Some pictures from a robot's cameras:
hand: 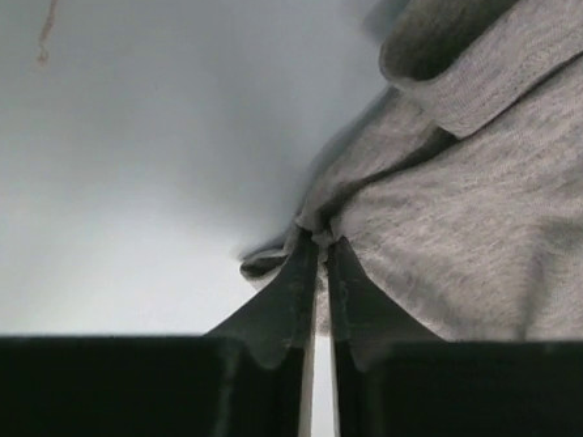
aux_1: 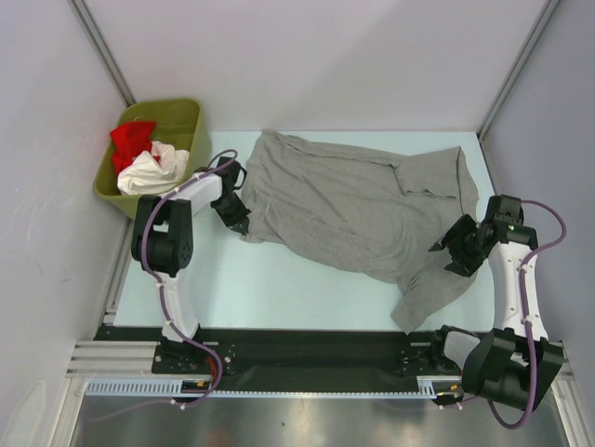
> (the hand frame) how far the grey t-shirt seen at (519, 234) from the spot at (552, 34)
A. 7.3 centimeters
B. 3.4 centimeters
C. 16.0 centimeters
A. 7.3 centimeters
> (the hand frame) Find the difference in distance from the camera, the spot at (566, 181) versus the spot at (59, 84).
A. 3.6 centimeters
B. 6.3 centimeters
A. 3.6 centimeters
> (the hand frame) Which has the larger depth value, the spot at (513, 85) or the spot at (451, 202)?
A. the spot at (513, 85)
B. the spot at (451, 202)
B. the spot at (451, 202)
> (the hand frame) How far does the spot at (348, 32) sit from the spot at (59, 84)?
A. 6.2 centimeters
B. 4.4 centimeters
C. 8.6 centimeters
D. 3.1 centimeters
A. 6.2 centimeters
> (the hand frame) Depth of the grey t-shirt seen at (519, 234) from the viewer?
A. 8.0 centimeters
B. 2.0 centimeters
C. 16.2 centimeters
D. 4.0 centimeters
C. 16.2 centimeters
